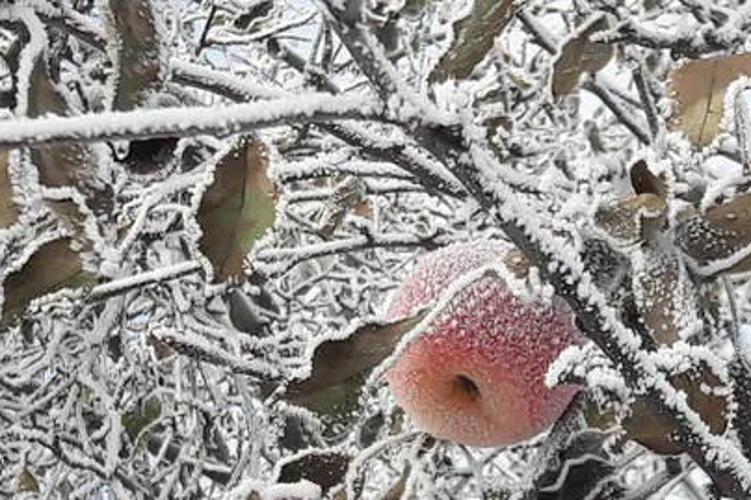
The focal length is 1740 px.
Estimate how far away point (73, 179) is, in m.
0.480
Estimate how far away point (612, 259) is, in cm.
50.0
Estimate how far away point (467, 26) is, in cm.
51.1
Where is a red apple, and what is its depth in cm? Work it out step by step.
Pixel: (478, 354)
Edges: (443, 250), (512, 443)
Span in the image = sqrt((512 - 443)^2 + (443 - 250)^2) = 205 px
True span ≈ 6.8 cm
Depth = focal length * true span / span in the image = 1740 * 6.8 / 205 = 57.7 cm
